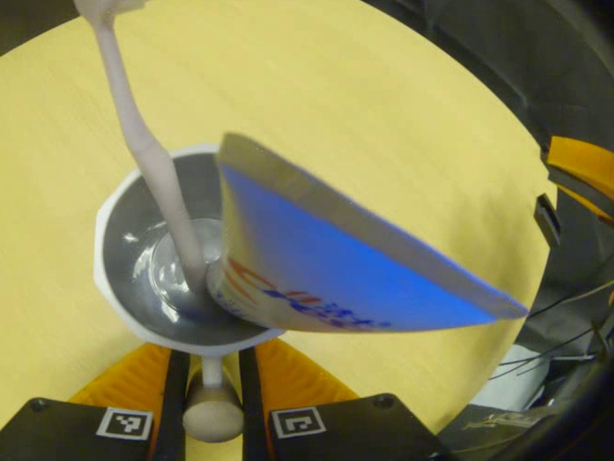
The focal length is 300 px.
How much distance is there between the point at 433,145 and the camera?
347mm

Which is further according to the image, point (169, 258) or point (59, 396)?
point (59, 396)

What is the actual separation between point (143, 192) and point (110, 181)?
0.15m

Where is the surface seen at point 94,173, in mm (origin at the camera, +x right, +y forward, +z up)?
(-185, 208, 57)

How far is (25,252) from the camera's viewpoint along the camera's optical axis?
6.60 inches

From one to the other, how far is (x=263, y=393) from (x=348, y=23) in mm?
564

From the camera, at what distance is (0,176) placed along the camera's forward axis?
0.554 feet

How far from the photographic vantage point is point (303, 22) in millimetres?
364

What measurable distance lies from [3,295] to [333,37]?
0.56 m

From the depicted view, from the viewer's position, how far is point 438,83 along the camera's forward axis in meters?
0.41

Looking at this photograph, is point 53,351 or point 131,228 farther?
point 53,351

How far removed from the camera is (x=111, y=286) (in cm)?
8.3

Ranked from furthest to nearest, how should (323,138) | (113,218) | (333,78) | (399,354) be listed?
(333,78) > (323,138) > (399,354) > (113,218)

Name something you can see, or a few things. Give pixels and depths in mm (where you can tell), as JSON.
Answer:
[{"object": "counter", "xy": [0, 174], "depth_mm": 169}, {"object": "toothpaste", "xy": [344, 256]}, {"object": "toothbrush", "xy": [135, 119]}, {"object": "cup", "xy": [130, 275], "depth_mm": 104}]

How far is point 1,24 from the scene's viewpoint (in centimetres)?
14.5

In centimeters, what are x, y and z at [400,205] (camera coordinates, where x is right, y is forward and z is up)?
(10.0, 30.1, 2.6)

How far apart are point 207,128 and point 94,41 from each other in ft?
0.83

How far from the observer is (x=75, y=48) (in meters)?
0.23
